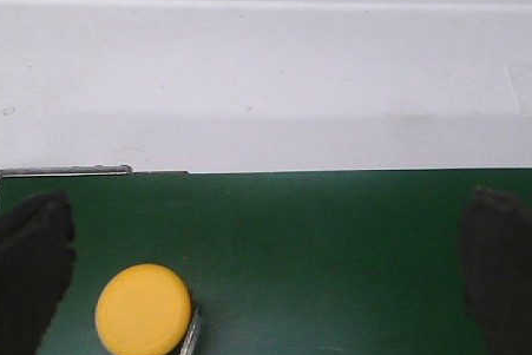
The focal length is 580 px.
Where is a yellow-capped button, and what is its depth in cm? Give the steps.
Position in the image: (144, 314)
Endpoints: (109, 282), (177, 343)
Size in pixels = √((177 - 109)² + (343 - 282)²) = 91 px
Physical size ≈ 4.0 cm
Distance = focal length × physical size / size in pixels = 580 × 4.0 / 91 = 25.5 cm
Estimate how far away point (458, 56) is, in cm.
47.9
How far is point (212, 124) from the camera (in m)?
0.434
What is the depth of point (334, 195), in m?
0.340
